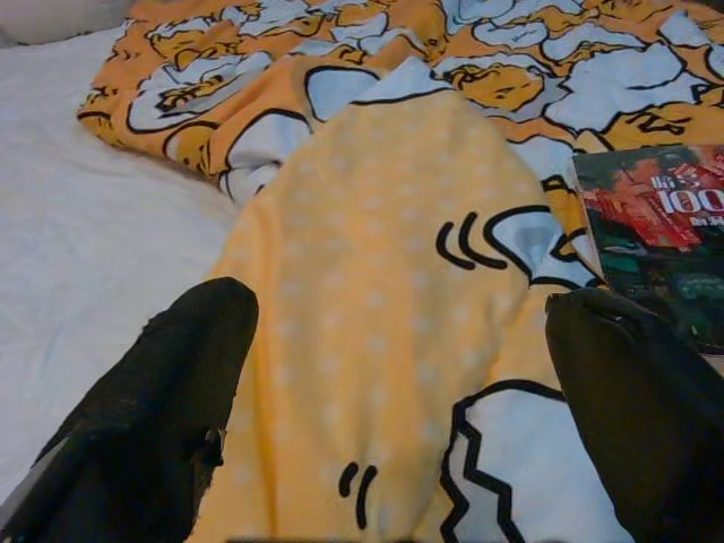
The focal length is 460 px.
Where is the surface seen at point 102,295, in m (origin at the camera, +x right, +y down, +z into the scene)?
(-0.203, 0.015, 0.356)

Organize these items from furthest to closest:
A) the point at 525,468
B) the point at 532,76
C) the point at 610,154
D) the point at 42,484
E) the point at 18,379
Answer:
the point at 532,76
the point at 610,154
the point at 18,379
the point at 525,468
the point at 42,484

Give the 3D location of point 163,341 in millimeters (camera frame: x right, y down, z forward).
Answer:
(-31, 10, 72)

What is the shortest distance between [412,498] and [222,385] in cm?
15.5

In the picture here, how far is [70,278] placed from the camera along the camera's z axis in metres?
0.38

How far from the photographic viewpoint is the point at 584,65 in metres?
0.53

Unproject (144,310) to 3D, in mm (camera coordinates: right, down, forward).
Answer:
(-162, 25, 338)

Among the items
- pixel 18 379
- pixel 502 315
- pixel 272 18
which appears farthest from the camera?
pixel 272 18

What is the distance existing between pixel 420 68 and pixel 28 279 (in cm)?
38.2

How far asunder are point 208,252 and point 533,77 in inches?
16.23

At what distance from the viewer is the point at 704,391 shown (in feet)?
0.21

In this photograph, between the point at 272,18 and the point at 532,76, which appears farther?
the point at 272,18

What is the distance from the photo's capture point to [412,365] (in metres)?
0.23

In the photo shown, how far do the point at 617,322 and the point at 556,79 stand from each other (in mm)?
519

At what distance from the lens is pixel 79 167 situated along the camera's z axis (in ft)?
1.67

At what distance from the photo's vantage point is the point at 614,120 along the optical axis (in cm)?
43.0

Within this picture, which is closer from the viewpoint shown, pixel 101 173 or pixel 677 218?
pixel 677 218

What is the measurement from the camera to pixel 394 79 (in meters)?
0.40

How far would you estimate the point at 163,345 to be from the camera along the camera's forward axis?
0.07m

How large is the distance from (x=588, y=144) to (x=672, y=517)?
0.40 metres

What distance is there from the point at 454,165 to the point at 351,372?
0.17 metres

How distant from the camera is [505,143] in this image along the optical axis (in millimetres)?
342

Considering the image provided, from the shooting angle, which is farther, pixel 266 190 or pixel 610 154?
pixel 610 154
